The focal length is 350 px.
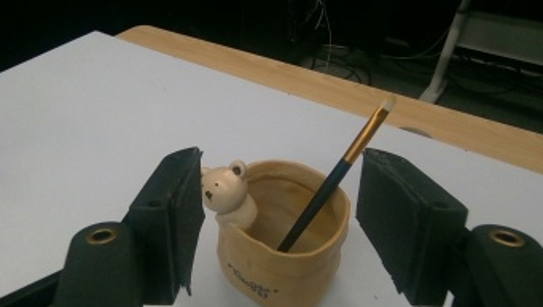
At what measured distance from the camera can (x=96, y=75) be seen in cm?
48.0

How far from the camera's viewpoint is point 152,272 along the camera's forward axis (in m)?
0.074

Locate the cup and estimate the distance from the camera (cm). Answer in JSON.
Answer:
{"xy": [284, 277], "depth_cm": 18.9}

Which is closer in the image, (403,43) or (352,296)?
(352,296)

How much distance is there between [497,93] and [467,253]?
1.956m

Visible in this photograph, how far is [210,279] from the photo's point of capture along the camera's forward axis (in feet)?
0.817

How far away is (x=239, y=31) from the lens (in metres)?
1.671

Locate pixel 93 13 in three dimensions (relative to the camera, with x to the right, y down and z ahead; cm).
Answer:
(-58.0, -45.5, 109.6)

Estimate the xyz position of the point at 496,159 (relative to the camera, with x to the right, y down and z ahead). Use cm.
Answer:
(21.1, 0.6, 33.7)

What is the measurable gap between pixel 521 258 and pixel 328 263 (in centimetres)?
14.0

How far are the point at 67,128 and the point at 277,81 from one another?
27.7 cm

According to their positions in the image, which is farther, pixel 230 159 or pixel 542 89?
pixel 542 89

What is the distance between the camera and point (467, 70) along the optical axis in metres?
1.855

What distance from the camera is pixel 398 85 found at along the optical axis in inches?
68.92

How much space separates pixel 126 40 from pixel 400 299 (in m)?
0.594

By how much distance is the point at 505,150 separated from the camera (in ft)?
1.246

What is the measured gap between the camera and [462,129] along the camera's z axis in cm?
40.7

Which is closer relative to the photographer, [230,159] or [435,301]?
[435,301]
